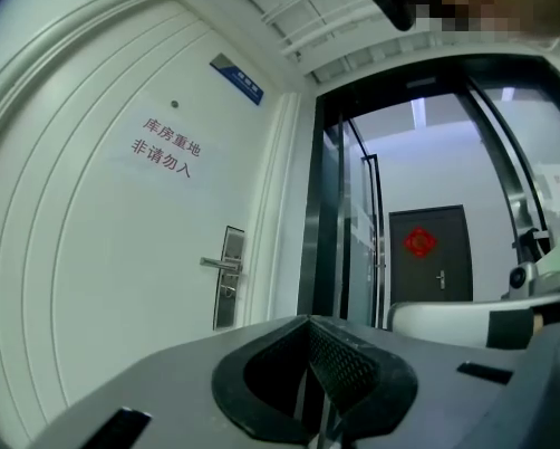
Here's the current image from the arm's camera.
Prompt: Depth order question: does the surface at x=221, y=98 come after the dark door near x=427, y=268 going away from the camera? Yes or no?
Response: no

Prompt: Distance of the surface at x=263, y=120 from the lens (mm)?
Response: 738

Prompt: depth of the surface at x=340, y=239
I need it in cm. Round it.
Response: 73

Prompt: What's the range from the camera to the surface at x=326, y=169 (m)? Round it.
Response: 0.91

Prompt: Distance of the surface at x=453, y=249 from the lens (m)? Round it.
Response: 1.94

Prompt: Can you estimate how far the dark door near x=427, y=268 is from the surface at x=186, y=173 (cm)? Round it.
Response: 333

